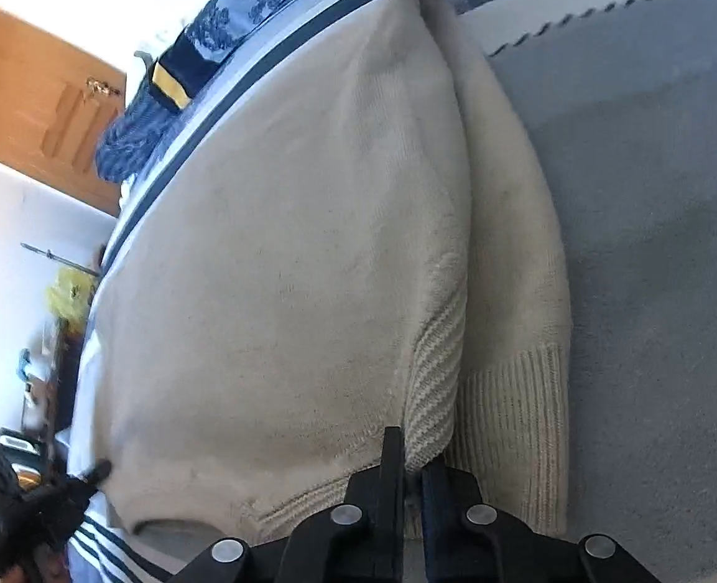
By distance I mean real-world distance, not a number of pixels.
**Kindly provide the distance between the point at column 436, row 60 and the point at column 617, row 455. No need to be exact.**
Looks like 18 cm.

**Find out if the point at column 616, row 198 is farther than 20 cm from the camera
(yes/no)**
No.

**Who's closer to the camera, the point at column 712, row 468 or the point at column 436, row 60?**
The point at column 712, row 468 is closer.

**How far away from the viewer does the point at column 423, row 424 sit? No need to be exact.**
Around 10 cm.

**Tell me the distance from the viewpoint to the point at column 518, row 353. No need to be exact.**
Roughly 10 cm from the viewpoint.

